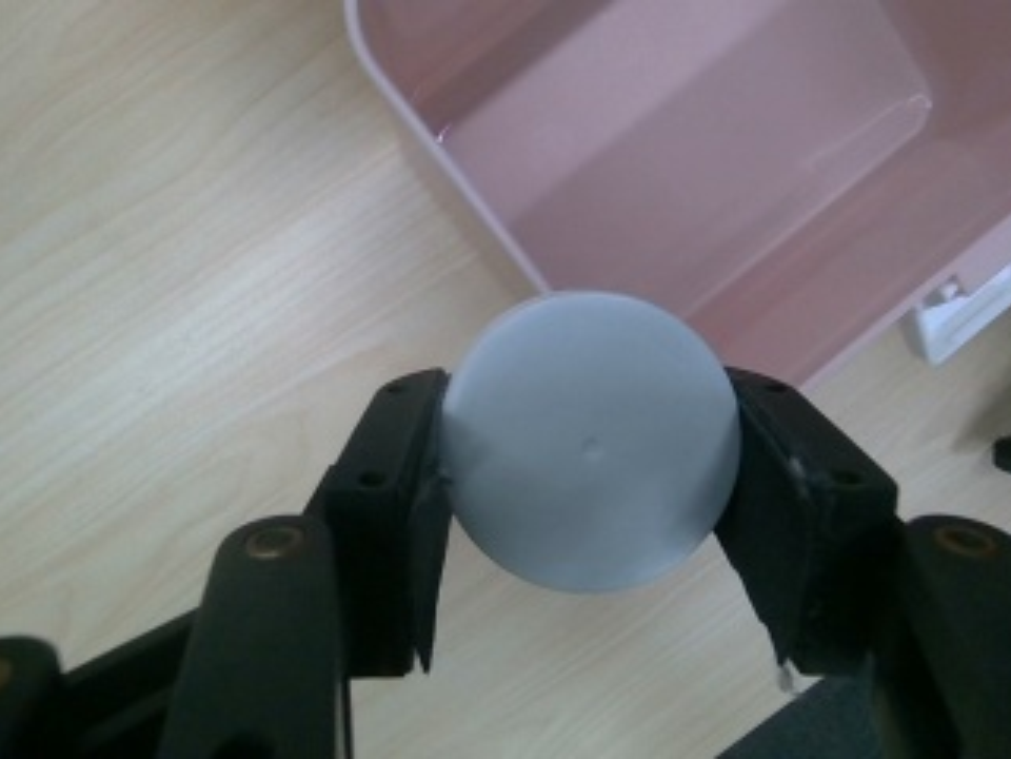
(1) Depth of the grey cup from the viewer?
Solution: Around 9.0 centimeters.
(2) How much is the width of the grey cup?
Solution: Around 4.0 centimeters.
